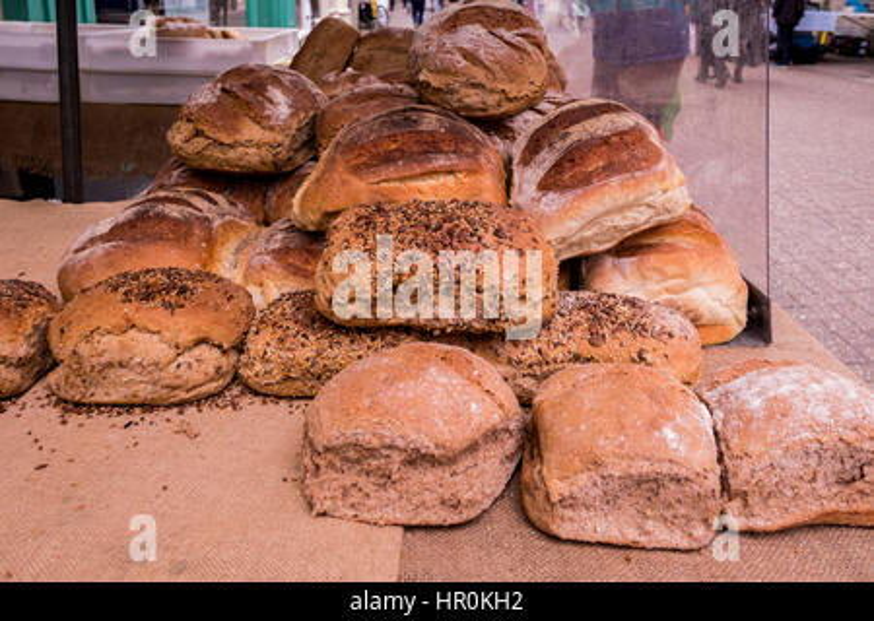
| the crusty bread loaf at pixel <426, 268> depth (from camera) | 983 millimeters |
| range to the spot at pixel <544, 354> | 1035 millimeters |
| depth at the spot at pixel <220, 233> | 1258 millimeters |
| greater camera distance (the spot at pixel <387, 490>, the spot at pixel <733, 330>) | The spot at pixel <733, 330> |
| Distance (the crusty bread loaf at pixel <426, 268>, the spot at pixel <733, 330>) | 404 millimeters |
